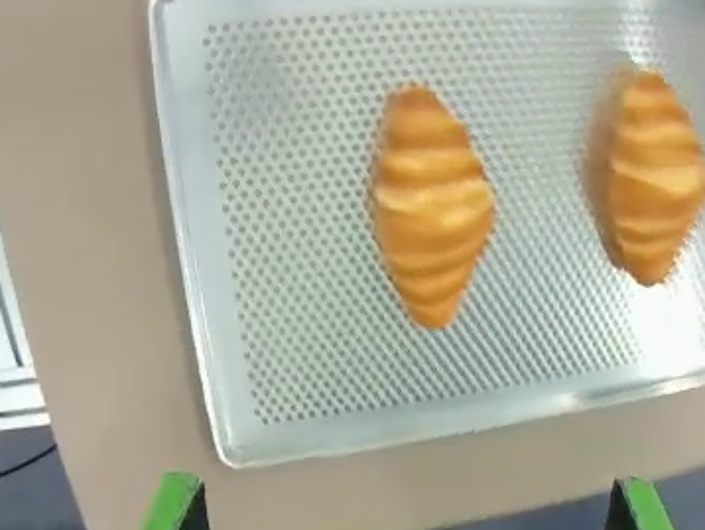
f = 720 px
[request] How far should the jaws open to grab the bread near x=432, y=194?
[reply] 0.069 metres
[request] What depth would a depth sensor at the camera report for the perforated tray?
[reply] 0.392 metres
